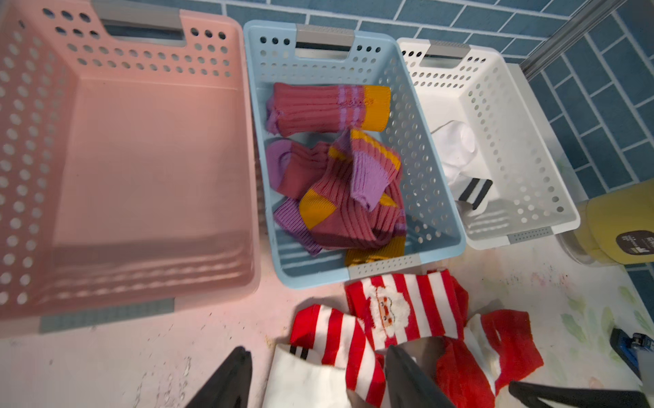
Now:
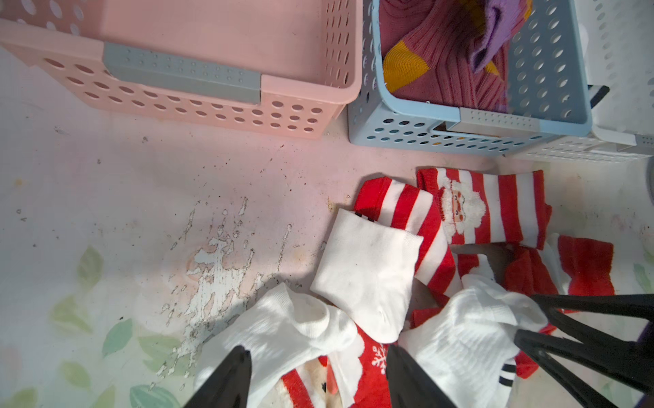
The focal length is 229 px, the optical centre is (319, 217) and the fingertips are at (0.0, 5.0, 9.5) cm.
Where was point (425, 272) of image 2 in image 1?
[362, 388]
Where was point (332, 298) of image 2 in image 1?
out of view
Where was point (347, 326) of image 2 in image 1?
out of view
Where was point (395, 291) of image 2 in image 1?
out of view
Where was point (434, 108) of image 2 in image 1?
[326, 275]
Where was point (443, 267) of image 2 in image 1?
[375, 384]
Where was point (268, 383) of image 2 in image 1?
out of view
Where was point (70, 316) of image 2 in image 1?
out of view
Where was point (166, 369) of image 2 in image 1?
out of view
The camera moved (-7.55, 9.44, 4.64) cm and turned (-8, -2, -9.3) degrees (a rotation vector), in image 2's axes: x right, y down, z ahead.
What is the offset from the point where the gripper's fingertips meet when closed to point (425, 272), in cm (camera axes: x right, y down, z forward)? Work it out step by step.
Same point in image 1: (362, 388)
Lens distortion: small
Corrected for the turn = (362, 388) rotated by (8, 2, 9.3) degrees = (343, 348)
Parallax in x = 343 - 425 = -82 px
Pixels from centre = 343 - 319 = 24 px
Depth = (focal length · move right - pixels from centre · move ahead) / parallax = (229 · (-7.55) - 24 · 4.64) / (-82) = (-1728.95 - 111.36) / (-82) = -1840.31 / (-82) = 22.4 cm
Right of the camera ≈ 10.4 cm
Down from the camera ≈ 5.0 cm
Offset = (right, down, depth) - fingertips = (10.4, 5.0, 22.4) - (0.0, 5.0, 9.5) = (10.4, 0.0, 12.9) cm
Between the fingers? no
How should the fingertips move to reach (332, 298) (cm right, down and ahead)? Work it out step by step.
Same point in image 1: out of view, so can't triangulate
Depth by eye ≈ 19.9 cm
Right of the camera ≈ 1.1 cm
Down from the camera ≈ 6.5 cm
Offset = (right, down, depth) - fingertips = (1.1, 6.5, 19.9) - (0.0, 5.0, 9.5) = (1.1, 1.5, 10.4) cm
Between the fingers? no
